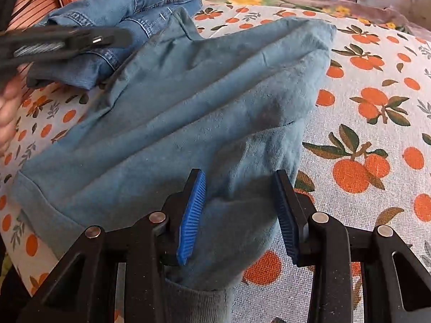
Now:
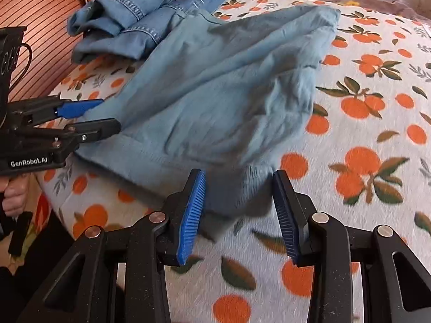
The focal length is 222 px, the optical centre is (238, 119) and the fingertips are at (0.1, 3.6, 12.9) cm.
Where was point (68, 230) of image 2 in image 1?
[26, 288]
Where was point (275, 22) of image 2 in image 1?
[259, 40]
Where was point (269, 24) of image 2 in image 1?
[251, 43]
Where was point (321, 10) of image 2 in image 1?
[313, 27]
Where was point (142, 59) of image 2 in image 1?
[97, 87]
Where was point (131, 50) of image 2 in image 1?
[82, 78]
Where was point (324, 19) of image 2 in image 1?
[317, 40]
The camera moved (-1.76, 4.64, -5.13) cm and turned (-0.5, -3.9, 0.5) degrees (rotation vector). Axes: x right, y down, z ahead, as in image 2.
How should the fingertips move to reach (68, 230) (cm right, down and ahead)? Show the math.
Same point in image 1: (26, 288)
Lens distortion: too large to triangulate
Depth: about 13.9 cm
Right of the camera: about -15.5 cm
Down from the camera: about 10.2 cm
Offset = (right, down, depth) - fingertips = (-15.5, 10.2, 13.9) - (0.1, 3.6, 12.9) = (-15.6, 6.6, 1.0) cm
Would the fingertips close on that exact spot? no
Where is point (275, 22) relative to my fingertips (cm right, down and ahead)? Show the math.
Same point in image 1: (259, 40)
Lens distortion: too large to triangulate
Depth: about 27.2 cm
Right of the camera: about 4.8 cm
Down from the camera: about -12.8 cm
Offset = (right, down, depth) - fingertips = (4.8, -12.8, 27.2) - (0.1, 3.6, 12.9) = (4.7, -16.4, 14.3) cm
Would the fingertips close on that exact spot? no
